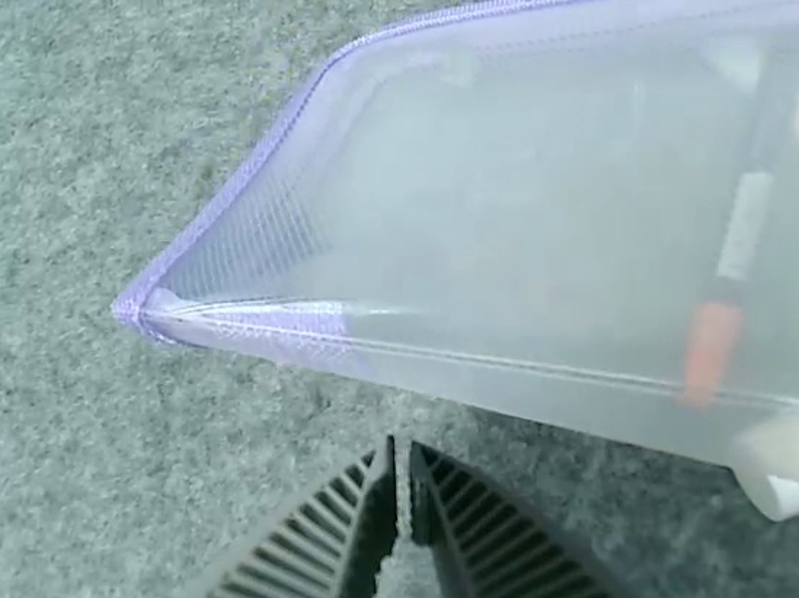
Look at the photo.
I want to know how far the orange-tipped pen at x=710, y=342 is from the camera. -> About 160 millimetres from the camera.
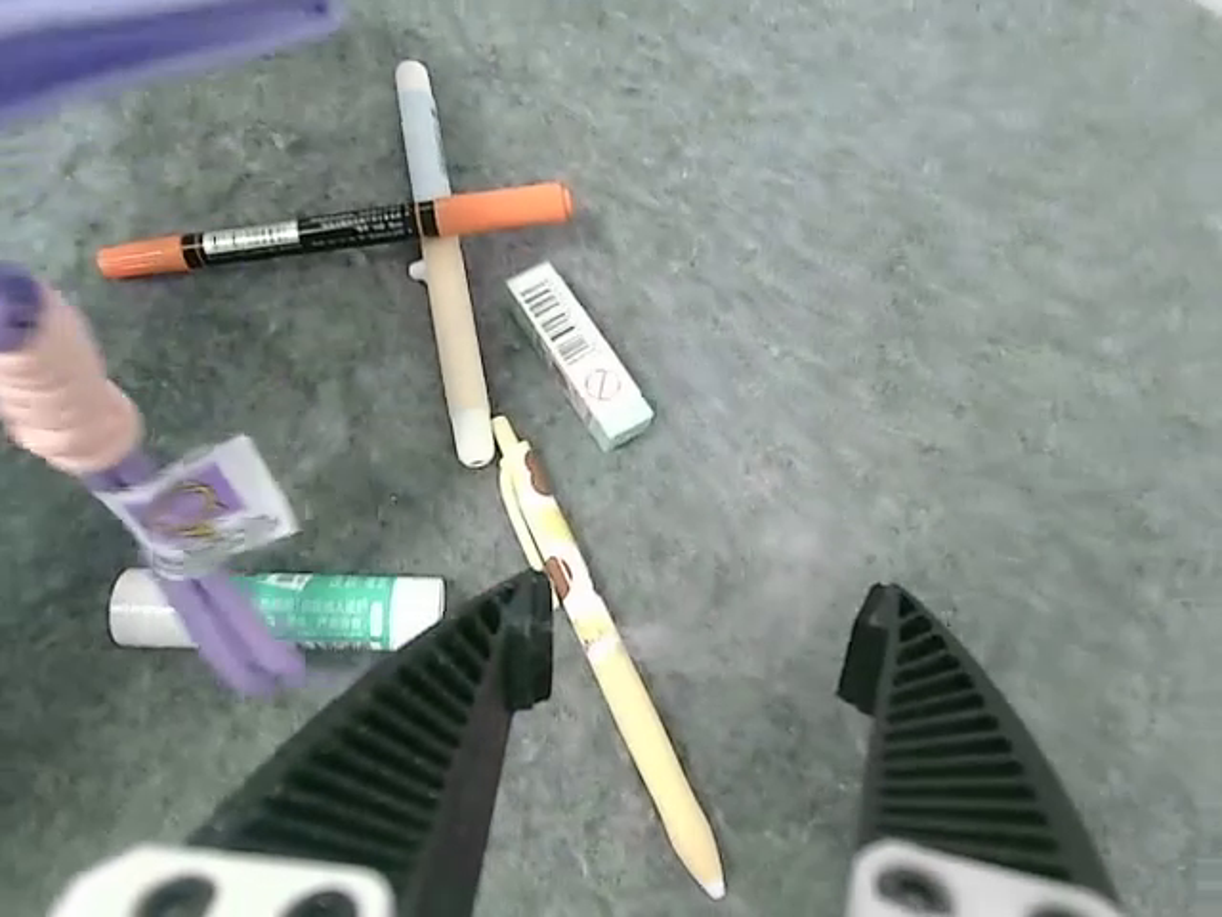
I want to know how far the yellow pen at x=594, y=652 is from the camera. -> About 238 millimetres from the camera.
